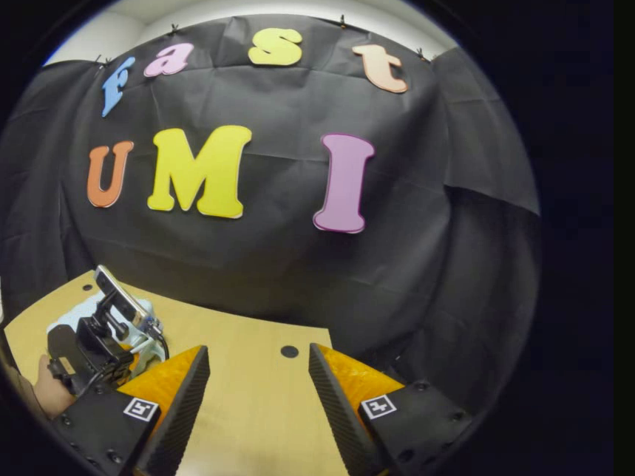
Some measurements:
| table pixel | x=259, y=417 |
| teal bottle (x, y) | can't see any teal bottle |
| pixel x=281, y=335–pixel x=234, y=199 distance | 50.4 cm |
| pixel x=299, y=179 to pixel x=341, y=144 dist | 17.7 cm |
